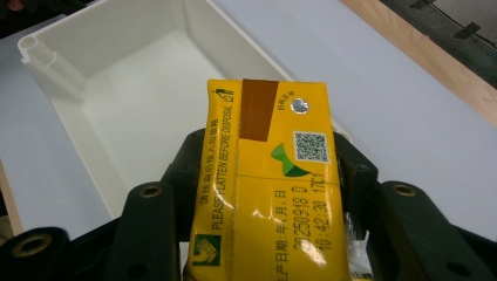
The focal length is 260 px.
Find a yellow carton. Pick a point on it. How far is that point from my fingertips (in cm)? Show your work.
Where the fingertips would meet: pixel (268, 155), depth ≈ 11.2 cm
Yellow carton: pixel (267, 233), depth ≈ 7.0 cm
Ahead = object depth - fingertip depth = 7.0 - 11.2 = -4.2 cm
Right of the fingertips ≈ -0.3 cm
Down from the fingertips ≈ 1.9 cm
Total distance = √(ahead² + right² + down²) = √((-4.2)² + (-0.3)² + 1.9²) = 4.6 cm
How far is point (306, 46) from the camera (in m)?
0.350
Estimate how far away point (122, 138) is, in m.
0.301
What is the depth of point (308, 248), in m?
0.068
